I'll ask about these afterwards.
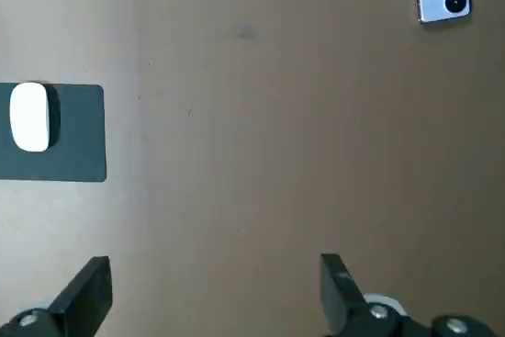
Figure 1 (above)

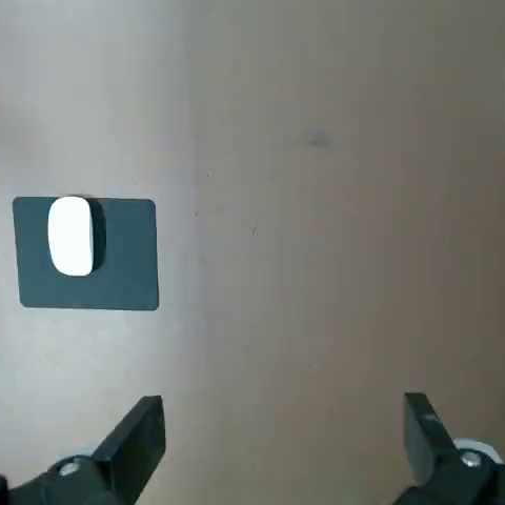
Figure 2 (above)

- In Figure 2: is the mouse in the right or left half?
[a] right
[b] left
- [b] left
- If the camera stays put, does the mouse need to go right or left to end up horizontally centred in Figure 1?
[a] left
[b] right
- [b] right
